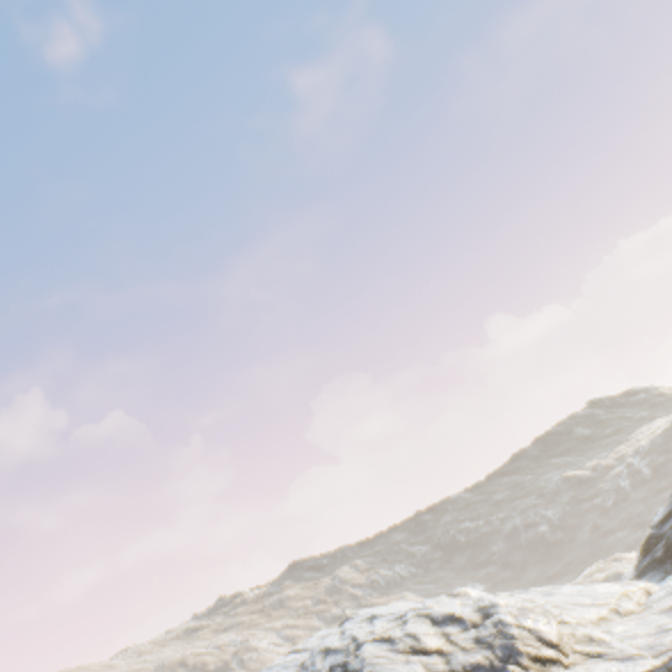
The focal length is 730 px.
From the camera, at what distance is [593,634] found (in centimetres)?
1915

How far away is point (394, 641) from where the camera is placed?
2063 cm

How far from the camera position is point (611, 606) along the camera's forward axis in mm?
23840

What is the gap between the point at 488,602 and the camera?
21.8 m

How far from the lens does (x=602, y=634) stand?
18925 millimetres

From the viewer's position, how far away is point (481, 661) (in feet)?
60.3

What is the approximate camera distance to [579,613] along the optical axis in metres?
24.0

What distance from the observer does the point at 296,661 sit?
22.7 m

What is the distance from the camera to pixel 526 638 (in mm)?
18897
